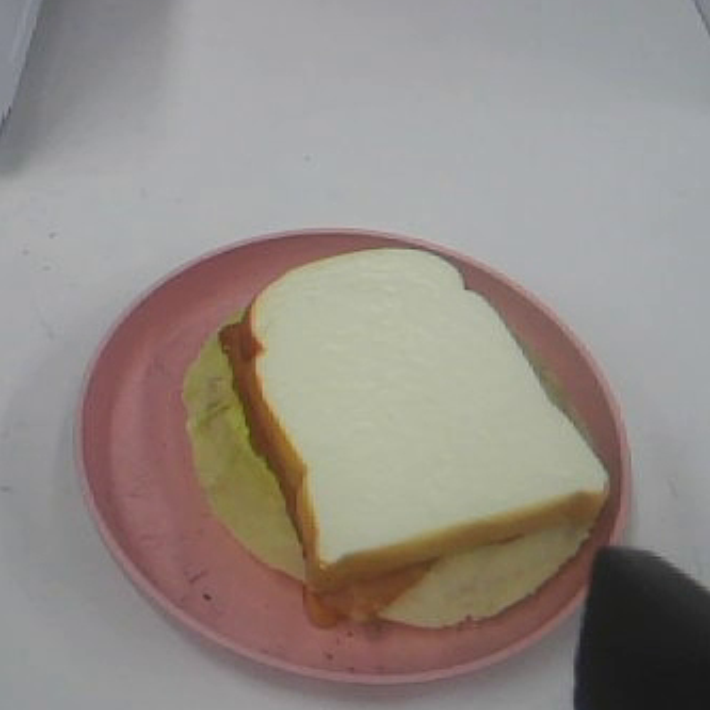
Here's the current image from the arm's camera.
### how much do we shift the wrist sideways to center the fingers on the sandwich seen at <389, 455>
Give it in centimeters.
4.6 right

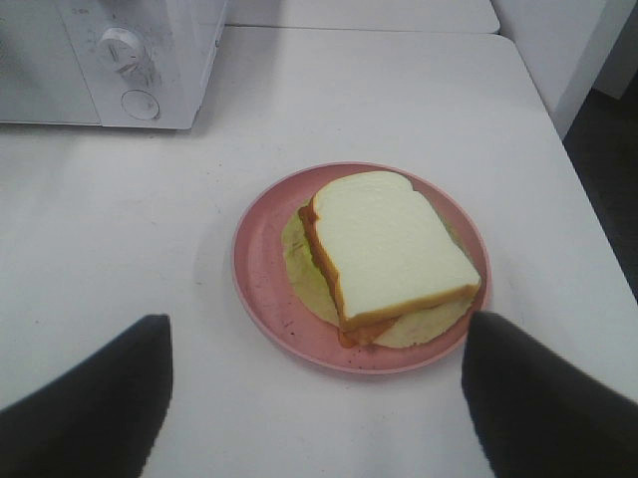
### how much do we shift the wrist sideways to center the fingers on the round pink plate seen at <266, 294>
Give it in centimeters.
3.7 left

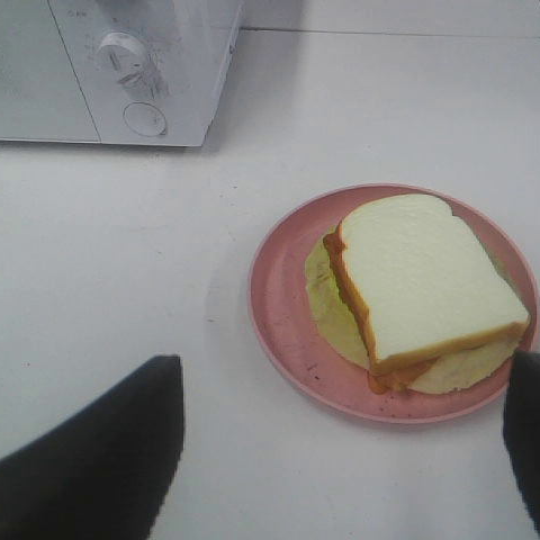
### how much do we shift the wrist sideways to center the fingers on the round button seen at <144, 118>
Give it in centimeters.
16.6 left

